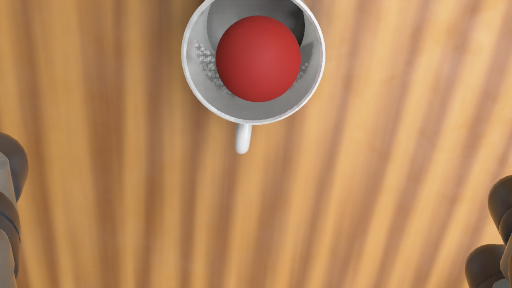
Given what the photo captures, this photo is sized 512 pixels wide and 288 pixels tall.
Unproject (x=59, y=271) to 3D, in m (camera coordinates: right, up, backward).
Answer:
(-0.203, -0.132, -0.470)

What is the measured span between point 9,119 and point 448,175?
0.393m

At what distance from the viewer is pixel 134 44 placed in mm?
365

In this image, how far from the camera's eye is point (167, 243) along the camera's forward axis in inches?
17.78

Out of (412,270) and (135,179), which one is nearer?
(135,179)

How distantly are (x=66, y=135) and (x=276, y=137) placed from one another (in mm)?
185

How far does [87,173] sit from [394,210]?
0.289 meters

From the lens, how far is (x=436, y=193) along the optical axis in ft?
1.382

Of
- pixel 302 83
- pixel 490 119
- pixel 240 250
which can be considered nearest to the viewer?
pixel 302 83

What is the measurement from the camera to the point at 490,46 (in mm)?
361

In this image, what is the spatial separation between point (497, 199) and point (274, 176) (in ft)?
0.890

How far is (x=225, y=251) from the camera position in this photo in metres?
0.455

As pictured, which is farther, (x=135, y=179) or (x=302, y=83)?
(x=135, y=179)

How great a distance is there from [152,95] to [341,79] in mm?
159

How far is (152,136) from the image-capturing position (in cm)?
40.0

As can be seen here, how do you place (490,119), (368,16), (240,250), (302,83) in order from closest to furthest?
1. (302,83)
2. (368,16)
3. (490,119)
4. (240,250)

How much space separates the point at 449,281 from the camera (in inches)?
18.38

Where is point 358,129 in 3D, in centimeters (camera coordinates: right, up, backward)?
(8.9, 1.3, -39.4)

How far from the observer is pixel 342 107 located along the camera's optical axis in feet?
1.265

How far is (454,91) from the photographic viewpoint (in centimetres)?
37.8

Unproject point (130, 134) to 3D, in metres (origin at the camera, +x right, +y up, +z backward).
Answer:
(-0.110, 0.008, -0.400)

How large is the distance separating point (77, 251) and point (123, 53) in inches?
8.47

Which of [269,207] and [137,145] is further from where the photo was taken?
[269,207]
